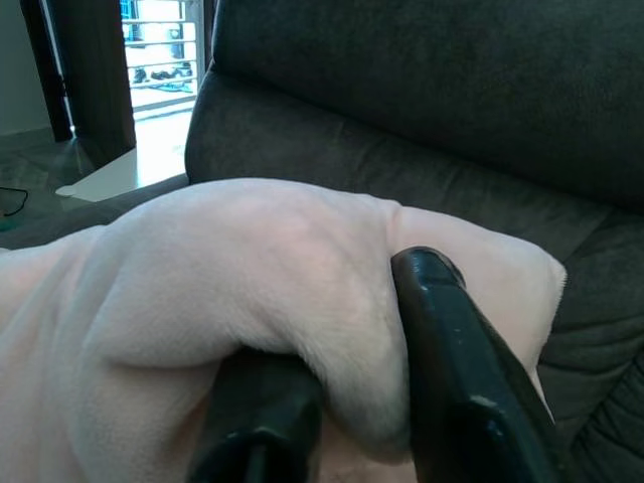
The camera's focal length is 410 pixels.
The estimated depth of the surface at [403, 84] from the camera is 455 mm.
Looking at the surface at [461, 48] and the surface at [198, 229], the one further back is the surface at [461, 48].
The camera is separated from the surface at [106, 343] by 60 mm.
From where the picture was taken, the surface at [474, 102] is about 427 mm away.
